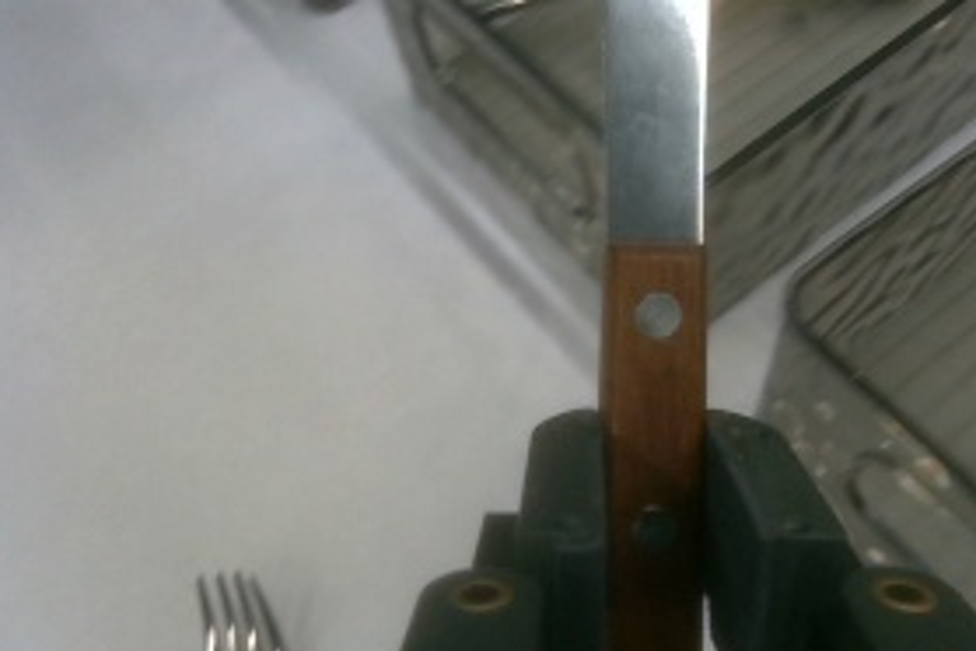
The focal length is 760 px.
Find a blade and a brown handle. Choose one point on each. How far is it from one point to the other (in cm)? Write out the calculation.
Blade: pixel (652, 89), depth ≈ 8.6 cm
Brown handle: pixel (652, 376), depth ≈ 8.5 cm
Difference across the image ≈ 3.2 cm
Depth difference = 8.6 − 8.5 = 0.1 cm
Total distance = √(difference across the image² + depth difference²) = √(3.2² + 0.1²) = 3.2 cm
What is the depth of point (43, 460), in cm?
23.8
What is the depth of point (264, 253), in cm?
26.2
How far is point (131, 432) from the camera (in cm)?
24.0
